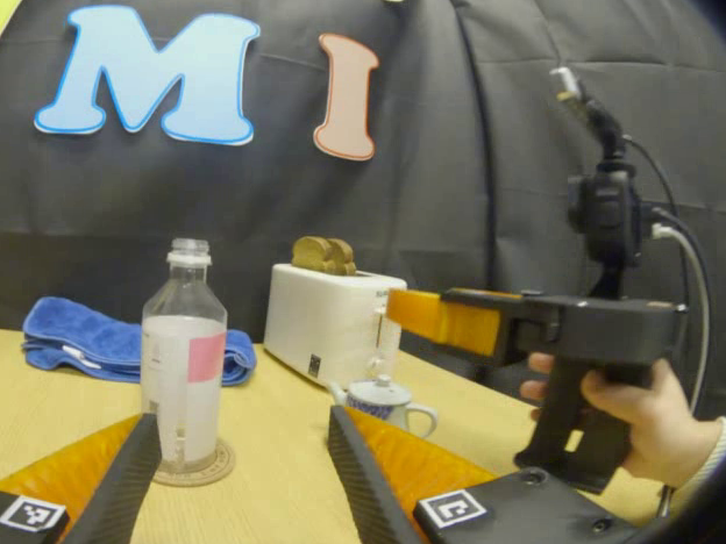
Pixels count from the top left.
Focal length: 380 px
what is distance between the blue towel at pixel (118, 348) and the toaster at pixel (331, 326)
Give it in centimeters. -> 30.7 centimeters.
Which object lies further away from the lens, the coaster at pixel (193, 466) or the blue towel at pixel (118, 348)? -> The blue towel.
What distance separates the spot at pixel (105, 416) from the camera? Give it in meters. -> 0.296 meters.
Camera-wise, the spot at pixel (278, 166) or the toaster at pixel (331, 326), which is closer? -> The toaster at pixel (331, 326).
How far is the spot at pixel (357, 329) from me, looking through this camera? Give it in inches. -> 19.0 inches.
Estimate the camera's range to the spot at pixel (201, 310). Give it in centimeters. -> 24.1 centimeters.
